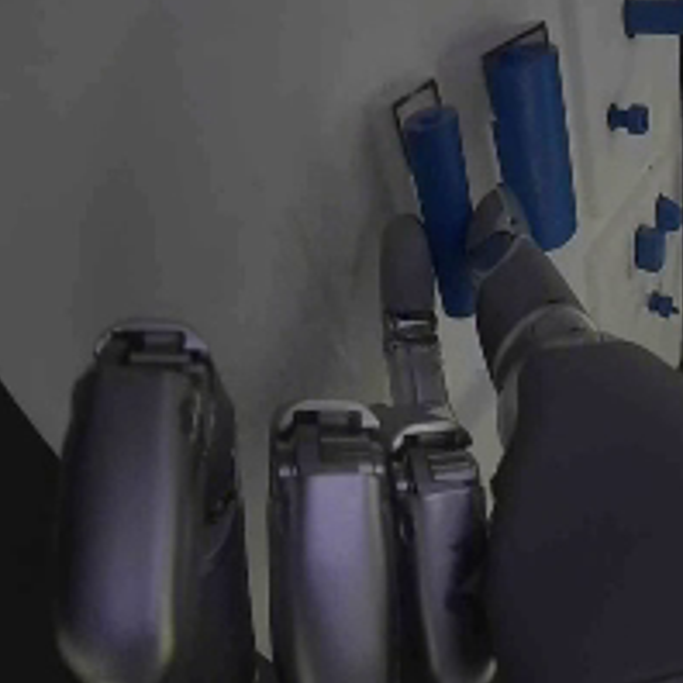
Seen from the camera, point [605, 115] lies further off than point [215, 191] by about nine centimetres.
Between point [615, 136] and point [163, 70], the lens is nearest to point [163, 70].
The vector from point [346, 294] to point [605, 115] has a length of eighteen centimetres.
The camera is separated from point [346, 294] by seventeen centimetres.
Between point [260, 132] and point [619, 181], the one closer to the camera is point [260, 132].
